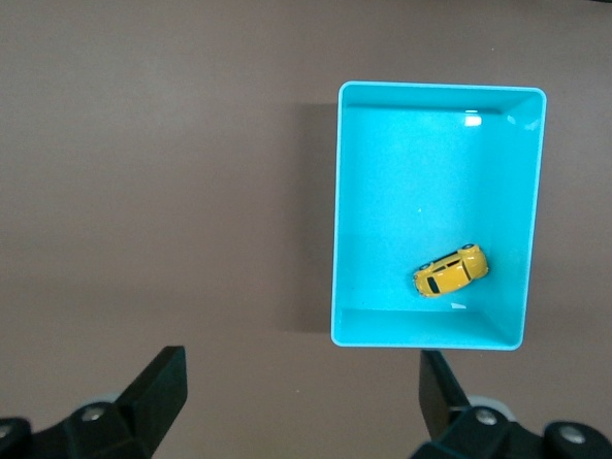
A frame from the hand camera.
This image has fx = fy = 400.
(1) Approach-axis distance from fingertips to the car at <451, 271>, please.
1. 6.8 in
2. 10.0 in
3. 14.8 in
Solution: 3
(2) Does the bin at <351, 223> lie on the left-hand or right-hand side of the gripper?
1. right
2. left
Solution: 1
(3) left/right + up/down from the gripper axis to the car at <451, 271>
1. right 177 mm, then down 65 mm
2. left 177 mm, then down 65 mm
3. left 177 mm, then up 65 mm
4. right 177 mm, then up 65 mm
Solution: 1
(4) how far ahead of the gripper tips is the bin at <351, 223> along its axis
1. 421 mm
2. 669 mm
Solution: 1
